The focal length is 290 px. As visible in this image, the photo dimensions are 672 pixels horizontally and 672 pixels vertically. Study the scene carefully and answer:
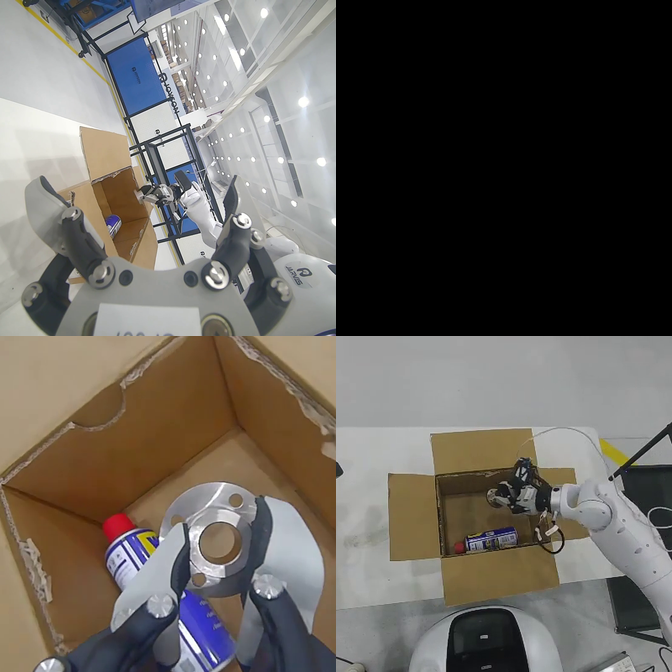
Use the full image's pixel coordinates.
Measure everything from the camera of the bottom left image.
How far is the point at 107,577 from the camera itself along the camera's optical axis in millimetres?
305

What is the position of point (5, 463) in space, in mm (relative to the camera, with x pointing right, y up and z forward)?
(-137, 33, 261)

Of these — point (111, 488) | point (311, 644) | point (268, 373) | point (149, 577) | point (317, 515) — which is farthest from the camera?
point (111, 488)

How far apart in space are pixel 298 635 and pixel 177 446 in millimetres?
287

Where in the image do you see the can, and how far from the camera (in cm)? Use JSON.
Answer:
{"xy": [128, 555], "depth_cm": 28.9}

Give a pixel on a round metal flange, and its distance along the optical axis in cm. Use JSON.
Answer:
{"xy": [217, 540], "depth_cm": 12.0}

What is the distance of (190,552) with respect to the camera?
0.119 meters

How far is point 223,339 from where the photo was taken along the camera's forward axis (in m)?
0.230

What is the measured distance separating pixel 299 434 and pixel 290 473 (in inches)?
3.75

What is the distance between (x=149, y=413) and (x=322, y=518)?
0.668ft

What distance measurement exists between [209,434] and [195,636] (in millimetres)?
225

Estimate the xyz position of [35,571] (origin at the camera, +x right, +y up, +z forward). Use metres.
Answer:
(-0.101, -0.052, 0.228)

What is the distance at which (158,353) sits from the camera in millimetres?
239

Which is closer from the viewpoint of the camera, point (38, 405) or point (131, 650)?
point (131, 650)

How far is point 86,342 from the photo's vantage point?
0.249 m

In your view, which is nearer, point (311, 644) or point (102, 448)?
point (311, 644)

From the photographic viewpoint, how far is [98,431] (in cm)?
27.1

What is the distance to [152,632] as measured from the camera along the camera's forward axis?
0.079 m

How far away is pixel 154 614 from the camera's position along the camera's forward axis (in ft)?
0.270
